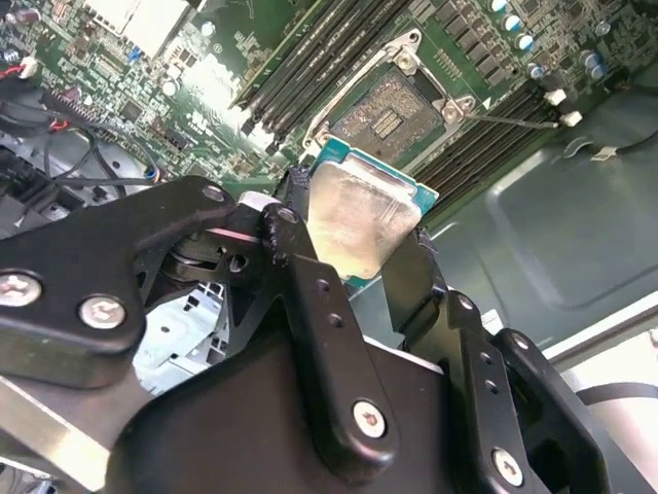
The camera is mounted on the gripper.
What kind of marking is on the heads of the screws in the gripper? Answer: a star-shaped recess
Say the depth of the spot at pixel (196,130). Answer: 28.2 cm.
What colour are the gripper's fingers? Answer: black
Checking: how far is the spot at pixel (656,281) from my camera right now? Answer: 17.7 cm.
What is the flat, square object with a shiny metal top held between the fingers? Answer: a computer processor (CPU)
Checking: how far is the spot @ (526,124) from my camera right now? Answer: 27.2 cm.
